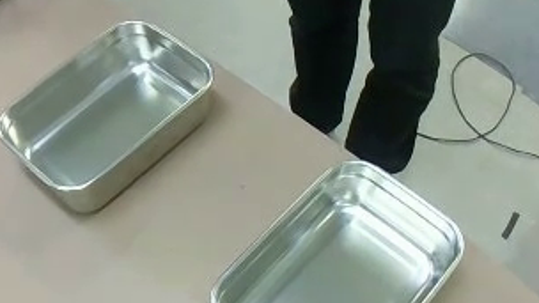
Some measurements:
Q: I'm wondering whether the steel tray at pixel <89, 130> is less wide than 15 centimetres.
[A] No
[B] Yes
A: [A] No
Q: What is the distance between the camera and the steel tray at pixel <89, 130>?
[A] 62 centimetres
[B] 283 centimetres
[C] 132 centimetres
A: [A] 62 centimetres
